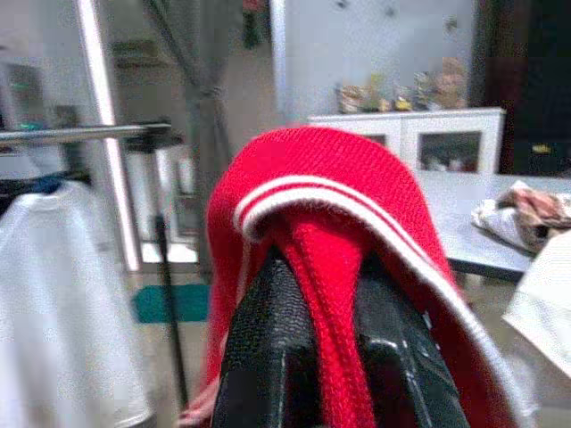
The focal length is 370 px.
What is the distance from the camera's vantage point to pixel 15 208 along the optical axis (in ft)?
1.576

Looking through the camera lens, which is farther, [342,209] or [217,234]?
[217,234]

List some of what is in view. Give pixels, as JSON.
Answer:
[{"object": "metal rack bar", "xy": [81, 134]}]

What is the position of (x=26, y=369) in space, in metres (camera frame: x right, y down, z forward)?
(-0.348, 0.207, 0.482)

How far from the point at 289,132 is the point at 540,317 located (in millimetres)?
435

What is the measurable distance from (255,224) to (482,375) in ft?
0.179

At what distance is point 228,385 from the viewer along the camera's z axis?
0.191ft

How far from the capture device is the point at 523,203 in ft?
1.572

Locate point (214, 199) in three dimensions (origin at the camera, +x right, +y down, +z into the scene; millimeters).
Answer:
(-18, -4, 92)

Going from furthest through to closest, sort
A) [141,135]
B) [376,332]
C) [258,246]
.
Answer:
[141,135], [258,246], [376,332]

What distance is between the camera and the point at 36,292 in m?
0.499

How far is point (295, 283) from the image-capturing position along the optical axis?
6.5 centimetres

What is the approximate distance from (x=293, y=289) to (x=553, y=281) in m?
0.448

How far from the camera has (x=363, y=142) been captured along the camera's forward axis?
8.0 cm

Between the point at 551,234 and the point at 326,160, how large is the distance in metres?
0.485

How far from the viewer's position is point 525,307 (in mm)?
402

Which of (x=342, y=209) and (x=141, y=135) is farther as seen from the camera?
(x=141, y=135)

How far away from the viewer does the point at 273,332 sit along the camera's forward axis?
2.31 inches
